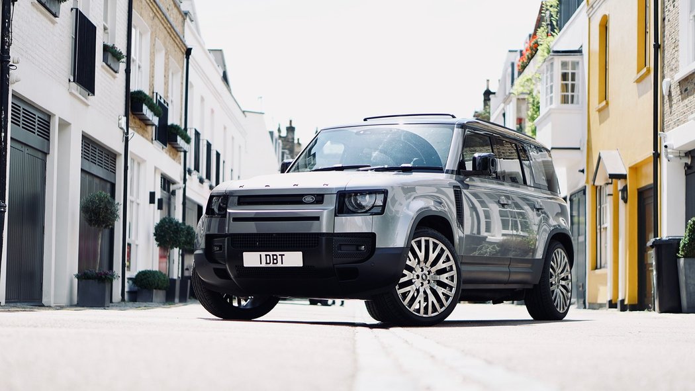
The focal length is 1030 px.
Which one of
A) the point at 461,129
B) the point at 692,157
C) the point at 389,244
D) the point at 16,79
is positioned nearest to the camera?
the point at 389,244

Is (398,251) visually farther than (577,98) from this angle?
No

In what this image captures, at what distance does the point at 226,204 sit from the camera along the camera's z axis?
8.75m

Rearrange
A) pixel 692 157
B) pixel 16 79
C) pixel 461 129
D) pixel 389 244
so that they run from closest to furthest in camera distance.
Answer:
pixel 389 244, pixel 461 129, pixel 16 79, pixel 692 157

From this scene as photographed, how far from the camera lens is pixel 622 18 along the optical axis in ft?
67.3

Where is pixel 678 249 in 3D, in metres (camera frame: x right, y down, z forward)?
(4.57, 0.74, 14.25)

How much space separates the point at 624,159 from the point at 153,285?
9476 millimetres

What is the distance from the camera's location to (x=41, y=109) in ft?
47.2

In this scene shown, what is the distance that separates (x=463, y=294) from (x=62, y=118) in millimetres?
8034

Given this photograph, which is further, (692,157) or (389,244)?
(692,157)

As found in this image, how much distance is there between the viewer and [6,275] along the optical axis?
43.4 feet

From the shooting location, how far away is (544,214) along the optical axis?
10.9 m

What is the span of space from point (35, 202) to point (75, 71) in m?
2.44

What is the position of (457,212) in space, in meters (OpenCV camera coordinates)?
(0.97, 0.15, 9.08)

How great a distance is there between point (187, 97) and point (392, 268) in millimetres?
20694

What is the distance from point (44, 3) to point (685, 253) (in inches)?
367

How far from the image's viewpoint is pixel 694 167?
16375 mm

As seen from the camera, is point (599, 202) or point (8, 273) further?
point (599, 202)

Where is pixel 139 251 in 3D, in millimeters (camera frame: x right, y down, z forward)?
(-4387, 1175, 21828)

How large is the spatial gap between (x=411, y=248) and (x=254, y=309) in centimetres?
198

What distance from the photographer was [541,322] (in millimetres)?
10133

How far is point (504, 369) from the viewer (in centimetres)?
412

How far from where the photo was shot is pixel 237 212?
8.58m
